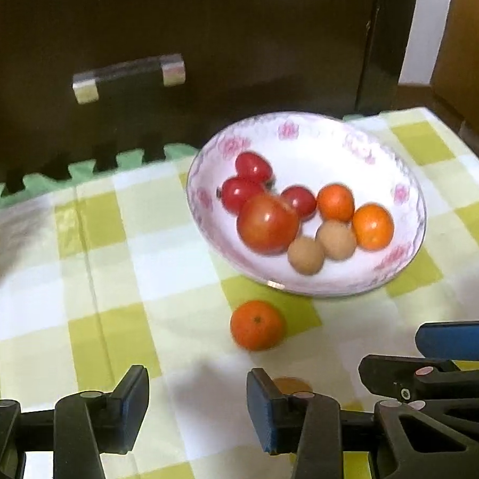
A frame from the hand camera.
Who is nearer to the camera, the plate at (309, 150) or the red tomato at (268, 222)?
The red tomato
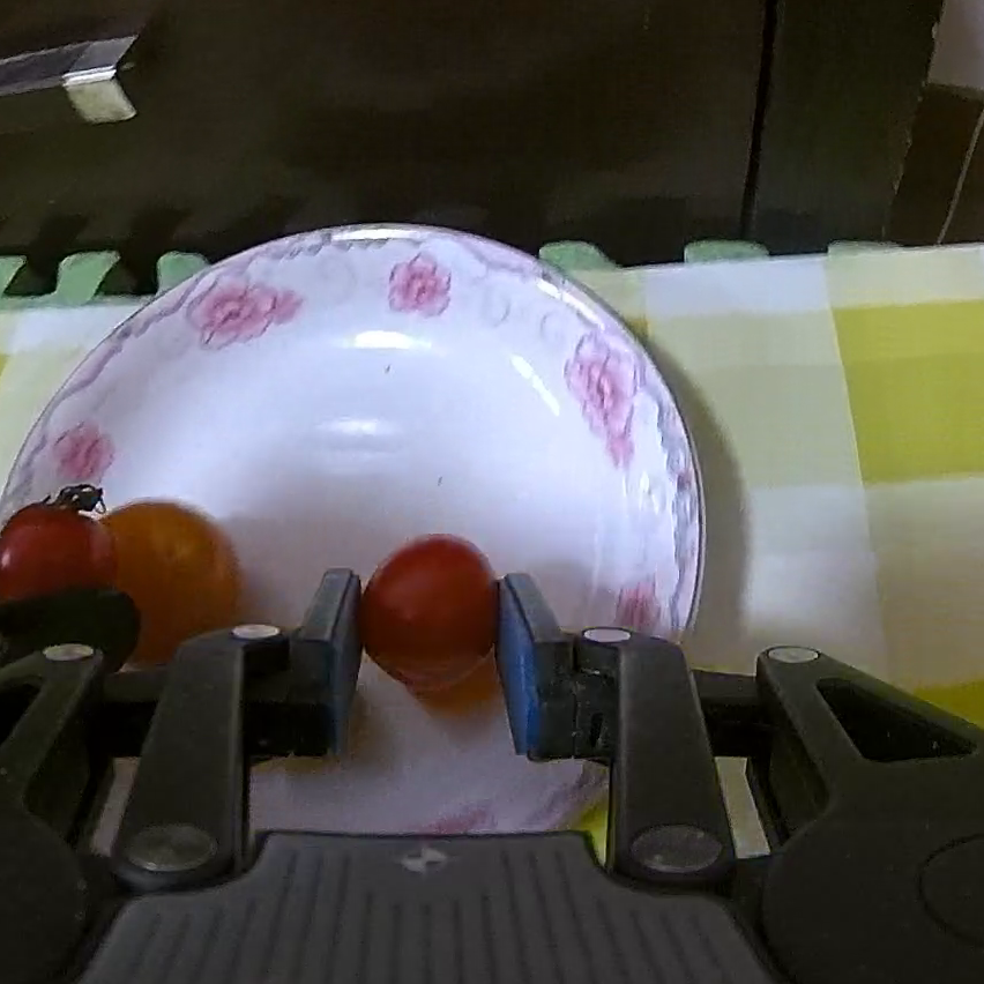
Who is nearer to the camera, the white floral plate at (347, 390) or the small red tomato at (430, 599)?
The small red tomato
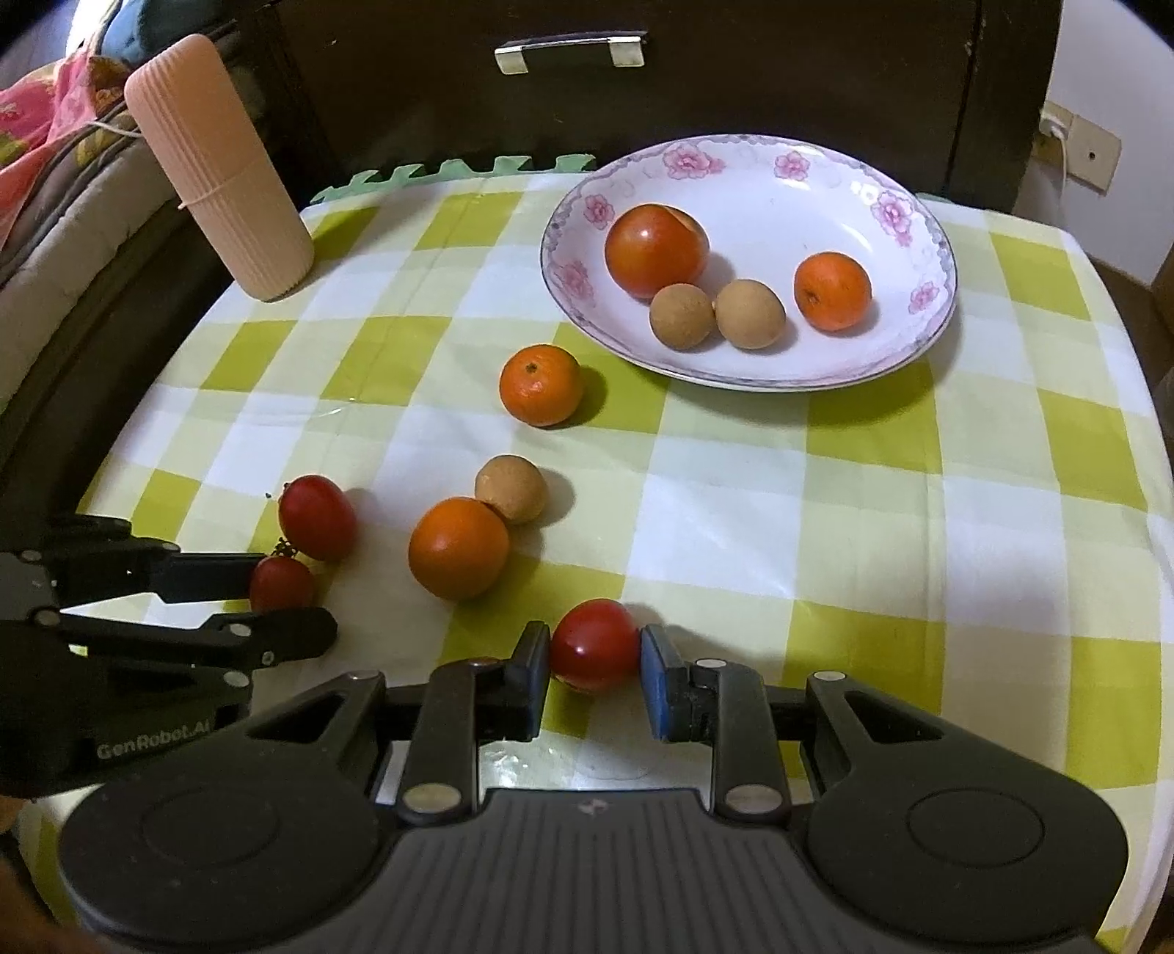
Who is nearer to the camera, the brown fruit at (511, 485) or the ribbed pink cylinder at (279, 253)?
The brown fruit
